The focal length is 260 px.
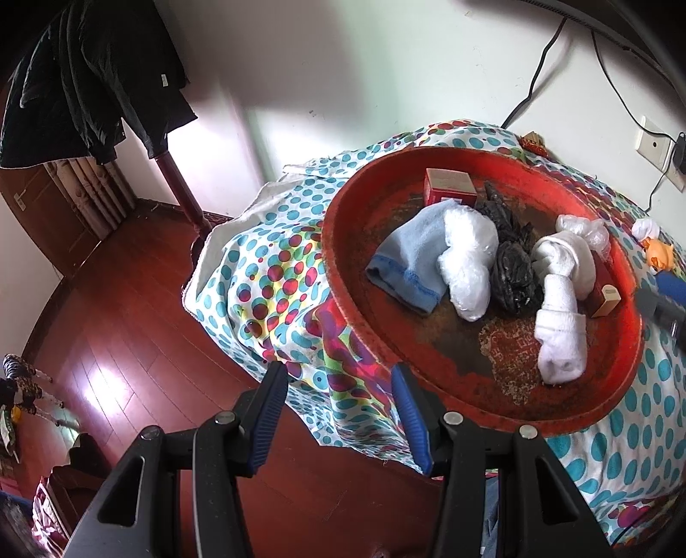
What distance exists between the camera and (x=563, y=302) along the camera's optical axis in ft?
0.425

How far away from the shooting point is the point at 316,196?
1.795ft

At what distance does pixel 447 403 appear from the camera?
0.116 meters

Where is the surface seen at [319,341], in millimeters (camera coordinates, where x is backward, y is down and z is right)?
(-249, 44, -18)

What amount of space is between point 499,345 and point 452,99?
47.8 cm

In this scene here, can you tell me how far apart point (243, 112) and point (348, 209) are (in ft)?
2.263

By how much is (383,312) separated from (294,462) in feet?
2.183

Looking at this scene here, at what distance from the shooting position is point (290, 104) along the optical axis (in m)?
0.548

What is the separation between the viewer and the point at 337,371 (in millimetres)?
232

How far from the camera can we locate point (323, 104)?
1.691ft

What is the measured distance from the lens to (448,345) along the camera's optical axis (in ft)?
0.570

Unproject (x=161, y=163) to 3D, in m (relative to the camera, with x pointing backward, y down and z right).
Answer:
(-0.637, -0.433, -0.580)

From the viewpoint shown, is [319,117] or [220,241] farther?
[319,117]

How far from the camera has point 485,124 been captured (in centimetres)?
35.3

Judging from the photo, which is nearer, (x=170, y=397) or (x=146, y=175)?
(x=170, y=397)

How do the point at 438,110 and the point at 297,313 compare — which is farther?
the point at 438,110

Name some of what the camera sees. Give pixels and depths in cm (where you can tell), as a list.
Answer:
- small box (605, 296)
- crumpled black bag (515, 275): 15.2 cm
- knotted white sock (558, 322): 12.7 cm
- orange toy (660, 253)
- red box (450, 187): 20.8 cm
- dotted cloth (275, 275): 38.0 cm

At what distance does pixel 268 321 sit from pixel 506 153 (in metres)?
0.445
